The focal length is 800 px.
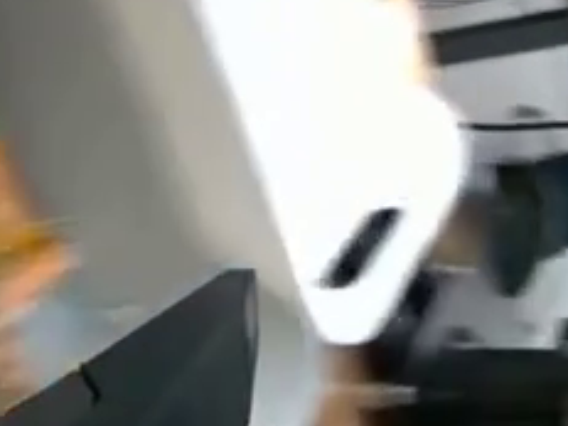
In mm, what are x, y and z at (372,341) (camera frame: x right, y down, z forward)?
(46, 65, 407)

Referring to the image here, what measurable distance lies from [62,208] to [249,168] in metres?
0.057

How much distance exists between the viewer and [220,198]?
0.703 ft

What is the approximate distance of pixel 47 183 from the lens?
228 millimetres

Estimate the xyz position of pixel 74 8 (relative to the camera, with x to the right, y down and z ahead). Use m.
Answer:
(-0.051, -0.051, 0.201)

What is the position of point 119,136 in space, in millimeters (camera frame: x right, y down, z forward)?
(-42, -20, 214)

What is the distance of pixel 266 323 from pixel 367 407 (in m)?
0.201

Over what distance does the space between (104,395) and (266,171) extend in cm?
14.1

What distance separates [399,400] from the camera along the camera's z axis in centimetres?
41.4

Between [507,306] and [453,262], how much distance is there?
49 mm

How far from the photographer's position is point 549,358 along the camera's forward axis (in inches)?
15.65

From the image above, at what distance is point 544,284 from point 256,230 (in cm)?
36.1

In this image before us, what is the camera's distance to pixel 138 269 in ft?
0.756

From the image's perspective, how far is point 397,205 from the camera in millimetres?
287

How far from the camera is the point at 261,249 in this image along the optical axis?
0.218 metres

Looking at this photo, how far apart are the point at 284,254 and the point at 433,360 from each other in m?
0.225

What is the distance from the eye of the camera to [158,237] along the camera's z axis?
22.4cm

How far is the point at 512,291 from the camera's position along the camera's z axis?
495 millimetres
